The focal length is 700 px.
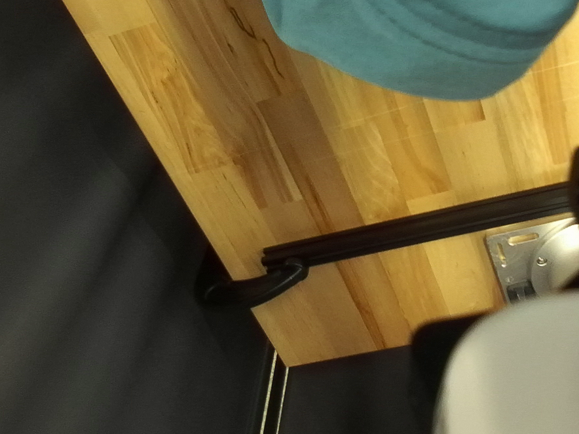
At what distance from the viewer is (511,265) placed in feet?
0.352

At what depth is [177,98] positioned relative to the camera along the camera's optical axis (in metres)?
0.596

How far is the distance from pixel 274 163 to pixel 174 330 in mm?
282

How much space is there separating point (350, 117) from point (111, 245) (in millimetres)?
281

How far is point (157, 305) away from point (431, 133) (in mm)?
369

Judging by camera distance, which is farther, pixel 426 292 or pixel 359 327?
pixel 359 327

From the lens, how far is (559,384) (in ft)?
0.222

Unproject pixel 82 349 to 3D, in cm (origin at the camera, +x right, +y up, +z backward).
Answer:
(-18.1, -11.6, -64.9)

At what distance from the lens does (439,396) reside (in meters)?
0.076

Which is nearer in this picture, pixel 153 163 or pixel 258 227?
pixel 258 227

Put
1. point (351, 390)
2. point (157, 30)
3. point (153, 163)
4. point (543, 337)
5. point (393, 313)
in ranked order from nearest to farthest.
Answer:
1. point (543, 337)
2. point (351, 390)
3. point (157, 30)
4. point (393, 313)
5. point (153, 163)

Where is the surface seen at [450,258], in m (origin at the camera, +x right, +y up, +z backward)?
(0.158, -0.041, -0.671)

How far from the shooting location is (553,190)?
11.6 cm

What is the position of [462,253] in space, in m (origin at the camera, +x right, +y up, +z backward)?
(0.168, -0.035, -0.663)

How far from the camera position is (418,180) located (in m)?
0.617

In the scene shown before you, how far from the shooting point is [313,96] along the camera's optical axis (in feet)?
1.891

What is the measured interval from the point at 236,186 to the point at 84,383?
0.218 meters

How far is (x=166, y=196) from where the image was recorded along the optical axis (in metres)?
0.821

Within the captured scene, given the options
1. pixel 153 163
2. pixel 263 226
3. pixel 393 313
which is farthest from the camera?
pixel 153 163

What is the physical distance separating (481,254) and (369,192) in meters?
0.130

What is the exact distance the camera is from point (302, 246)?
679mm

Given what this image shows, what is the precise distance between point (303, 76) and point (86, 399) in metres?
0.344

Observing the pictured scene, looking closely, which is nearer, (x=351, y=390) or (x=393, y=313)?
(x=351, y=390)
